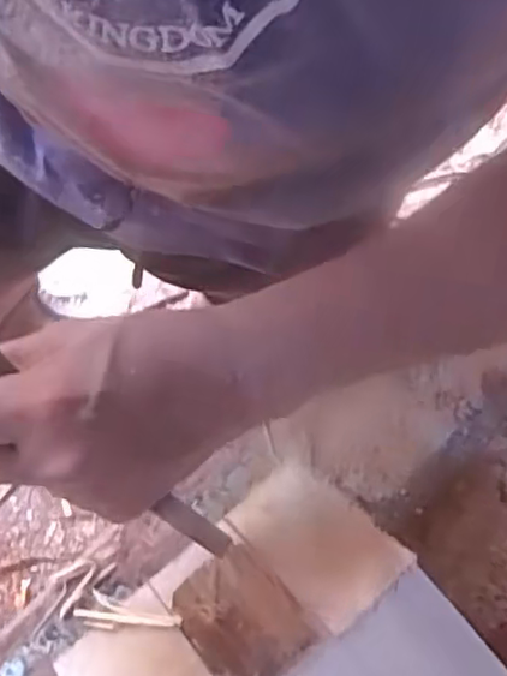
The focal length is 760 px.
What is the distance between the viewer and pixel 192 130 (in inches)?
13.89

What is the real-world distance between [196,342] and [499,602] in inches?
10.86

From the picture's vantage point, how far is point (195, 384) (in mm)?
313

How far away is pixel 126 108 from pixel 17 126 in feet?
0.586

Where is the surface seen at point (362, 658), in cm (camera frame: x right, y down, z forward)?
(5.1, 15.2, 35.0)

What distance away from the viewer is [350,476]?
0.439 metres

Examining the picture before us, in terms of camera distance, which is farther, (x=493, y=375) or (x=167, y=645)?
(x=493, y=375)

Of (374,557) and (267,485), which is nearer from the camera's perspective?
(374,557)

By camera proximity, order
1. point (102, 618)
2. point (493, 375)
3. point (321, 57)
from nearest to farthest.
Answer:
1. point (321, 57)
2. point (102, 618)
3. point (493, 375)

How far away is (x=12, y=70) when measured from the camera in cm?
35.1

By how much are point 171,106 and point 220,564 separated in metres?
0.231

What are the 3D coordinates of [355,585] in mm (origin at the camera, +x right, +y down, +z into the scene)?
(49, 121, 363)

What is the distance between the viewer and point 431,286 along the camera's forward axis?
12.53 inches

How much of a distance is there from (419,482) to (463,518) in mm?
44

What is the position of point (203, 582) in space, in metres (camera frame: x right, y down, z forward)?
(-0.027, 0.133, 0.400)

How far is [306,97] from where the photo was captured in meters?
0.321

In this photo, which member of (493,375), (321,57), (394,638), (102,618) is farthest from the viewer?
(493,375)

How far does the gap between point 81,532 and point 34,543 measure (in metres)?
0.076

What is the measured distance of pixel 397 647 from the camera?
353 mm

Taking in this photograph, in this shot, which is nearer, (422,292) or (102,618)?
(422,292)

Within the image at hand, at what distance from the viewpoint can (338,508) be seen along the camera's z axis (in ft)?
1.315

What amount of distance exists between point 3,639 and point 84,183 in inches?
11.32

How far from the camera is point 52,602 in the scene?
1.327 feet
